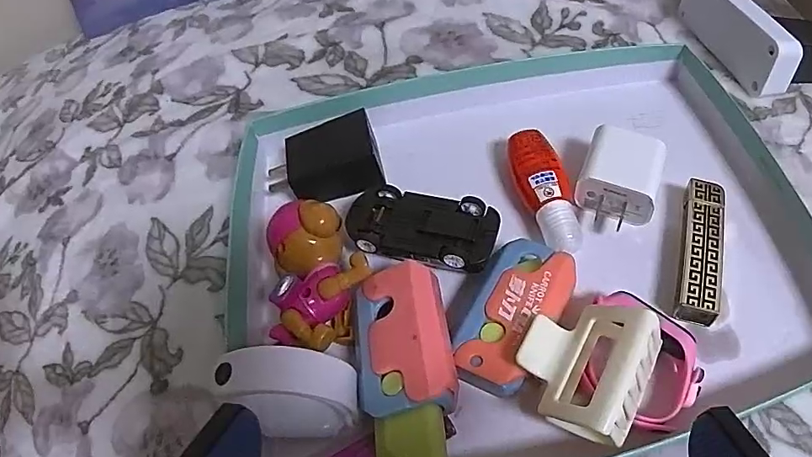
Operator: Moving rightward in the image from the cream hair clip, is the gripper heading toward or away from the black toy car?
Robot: away from
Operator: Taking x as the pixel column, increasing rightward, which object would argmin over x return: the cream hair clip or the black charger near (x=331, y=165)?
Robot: the black charger
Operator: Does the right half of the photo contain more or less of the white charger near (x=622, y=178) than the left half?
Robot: more
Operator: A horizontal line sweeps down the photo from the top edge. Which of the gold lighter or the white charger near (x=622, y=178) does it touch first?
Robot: the white charger
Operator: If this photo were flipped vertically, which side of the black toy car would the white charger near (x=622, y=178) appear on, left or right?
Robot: right
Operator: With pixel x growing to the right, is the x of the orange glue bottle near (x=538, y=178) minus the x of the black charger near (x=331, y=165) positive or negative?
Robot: positive
